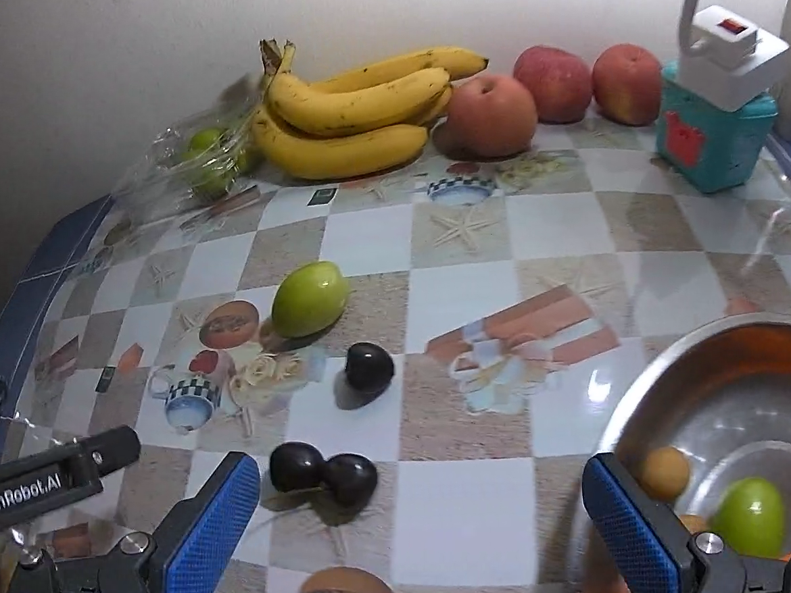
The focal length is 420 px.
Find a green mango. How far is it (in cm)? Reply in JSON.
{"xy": [310, 298], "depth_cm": 23.0}
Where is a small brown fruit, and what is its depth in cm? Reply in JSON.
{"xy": [664, 472], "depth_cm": 15.2}
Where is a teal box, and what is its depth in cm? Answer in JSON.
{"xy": [714, 140], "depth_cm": 21.3}
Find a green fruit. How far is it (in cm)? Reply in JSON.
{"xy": [750, 515], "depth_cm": 12.0}
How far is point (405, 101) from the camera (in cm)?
29.1
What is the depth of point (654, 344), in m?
0.203
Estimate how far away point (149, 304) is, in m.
0.311
